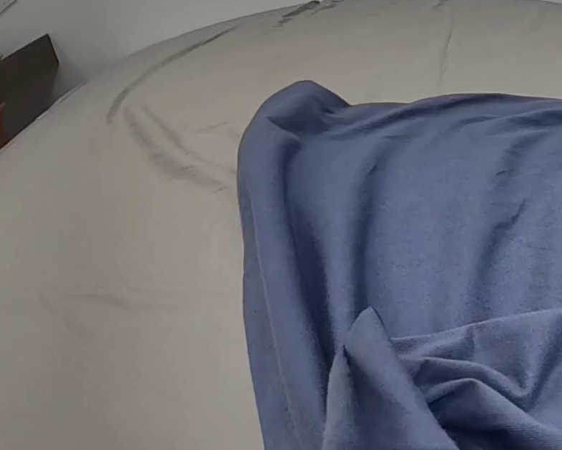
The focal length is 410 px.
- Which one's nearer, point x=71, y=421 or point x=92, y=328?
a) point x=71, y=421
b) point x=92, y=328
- a
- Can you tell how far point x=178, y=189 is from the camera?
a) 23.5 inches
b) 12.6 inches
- b
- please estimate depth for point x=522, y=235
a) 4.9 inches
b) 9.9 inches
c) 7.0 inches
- c
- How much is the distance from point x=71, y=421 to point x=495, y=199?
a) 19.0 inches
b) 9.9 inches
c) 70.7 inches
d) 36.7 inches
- b
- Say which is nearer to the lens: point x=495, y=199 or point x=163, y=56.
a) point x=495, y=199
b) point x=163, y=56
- a
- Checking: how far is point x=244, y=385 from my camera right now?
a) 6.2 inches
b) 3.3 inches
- a
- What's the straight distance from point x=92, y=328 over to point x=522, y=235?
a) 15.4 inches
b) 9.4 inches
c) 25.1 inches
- b
